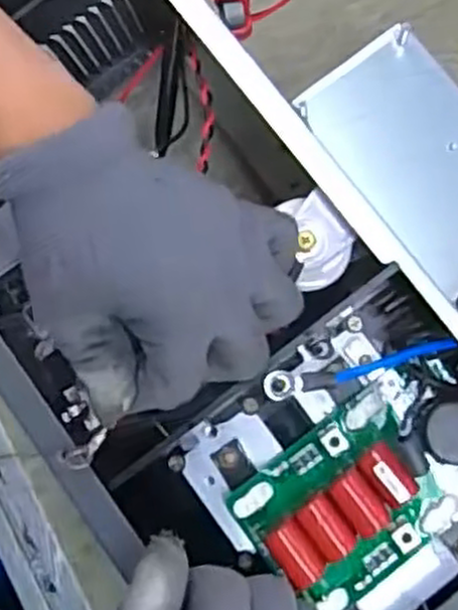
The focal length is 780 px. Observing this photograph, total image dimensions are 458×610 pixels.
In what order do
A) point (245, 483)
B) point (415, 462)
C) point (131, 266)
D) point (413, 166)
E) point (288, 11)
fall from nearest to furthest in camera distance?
point (131, 266), point (415, 462), point (245, 483), point (413, 166), point (288, 11)

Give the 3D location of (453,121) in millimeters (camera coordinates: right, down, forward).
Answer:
(127, -104, 425)

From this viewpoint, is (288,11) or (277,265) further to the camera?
(288,11)

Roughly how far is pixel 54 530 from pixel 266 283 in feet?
0.980

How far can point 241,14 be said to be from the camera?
434mm

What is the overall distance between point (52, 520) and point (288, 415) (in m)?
0.235

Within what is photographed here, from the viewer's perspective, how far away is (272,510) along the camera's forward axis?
371 millimetres

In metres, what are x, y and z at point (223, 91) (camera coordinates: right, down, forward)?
(-0.003, -0.122, 0.435)

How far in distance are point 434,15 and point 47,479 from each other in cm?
43.9

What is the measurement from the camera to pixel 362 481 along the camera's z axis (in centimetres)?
34.4

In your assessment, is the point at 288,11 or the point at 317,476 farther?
the point at 288,11

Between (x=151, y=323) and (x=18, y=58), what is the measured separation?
0.378 ft

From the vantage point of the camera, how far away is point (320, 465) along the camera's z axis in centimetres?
37.2

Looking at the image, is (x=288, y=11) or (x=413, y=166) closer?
(x=413, y=166)

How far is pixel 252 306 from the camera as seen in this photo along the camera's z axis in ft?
1.084

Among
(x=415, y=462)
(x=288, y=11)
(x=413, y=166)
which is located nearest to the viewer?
(x=415, y=462)

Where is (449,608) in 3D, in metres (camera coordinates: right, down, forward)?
(0.102, 0.139, 0.368)

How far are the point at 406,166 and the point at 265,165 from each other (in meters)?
0.081

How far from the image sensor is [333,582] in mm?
364

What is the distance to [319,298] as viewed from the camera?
373mm

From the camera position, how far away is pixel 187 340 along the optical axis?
0.316m

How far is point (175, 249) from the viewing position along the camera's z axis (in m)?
0.312

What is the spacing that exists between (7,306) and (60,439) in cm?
13.8
